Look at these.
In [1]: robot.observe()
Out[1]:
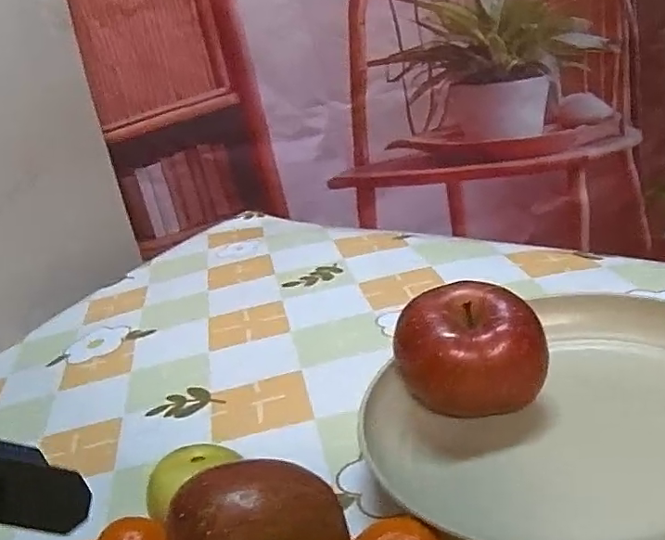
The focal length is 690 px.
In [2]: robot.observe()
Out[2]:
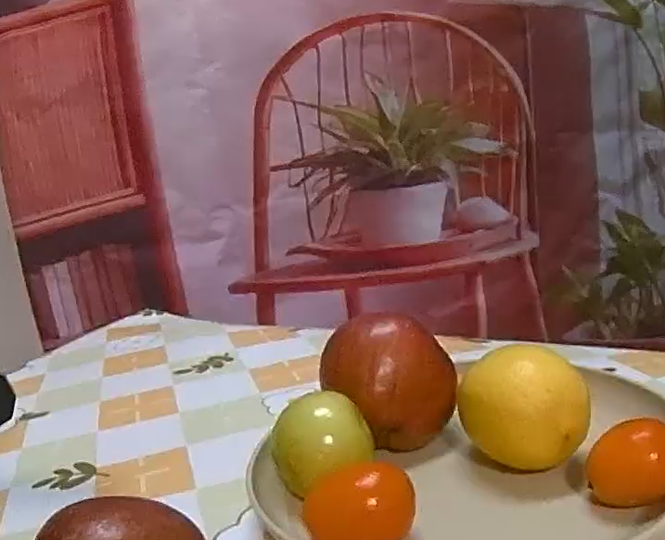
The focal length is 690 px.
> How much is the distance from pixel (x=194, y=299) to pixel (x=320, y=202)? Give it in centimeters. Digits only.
22
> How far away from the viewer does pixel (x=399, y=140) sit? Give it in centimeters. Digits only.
97
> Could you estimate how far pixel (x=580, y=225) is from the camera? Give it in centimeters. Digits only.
106
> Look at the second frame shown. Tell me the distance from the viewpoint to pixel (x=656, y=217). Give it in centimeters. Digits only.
108
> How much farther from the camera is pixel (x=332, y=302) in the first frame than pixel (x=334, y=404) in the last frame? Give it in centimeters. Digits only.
20
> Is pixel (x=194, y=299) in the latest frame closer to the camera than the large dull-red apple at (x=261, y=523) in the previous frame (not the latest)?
nope
